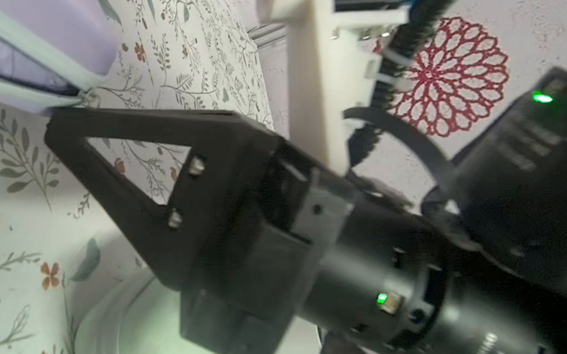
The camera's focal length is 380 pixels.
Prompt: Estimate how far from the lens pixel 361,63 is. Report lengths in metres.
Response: I'd estimate 0.149 metres.

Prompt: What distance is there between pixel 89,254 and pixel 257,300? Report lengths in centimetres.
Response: 9.9 centimetres or so.

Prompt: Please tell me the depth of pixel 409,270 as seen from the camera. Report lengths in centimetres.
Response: Depth: 15.4 centimetres.

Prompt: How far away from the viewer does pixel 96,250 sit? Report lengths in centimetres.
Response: I'd say 17.9 centimetres.

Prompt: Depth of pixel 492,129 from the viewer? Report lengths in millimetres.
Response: Approximately 172 millimetres.

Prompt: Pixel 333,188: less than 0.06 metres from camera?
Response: no

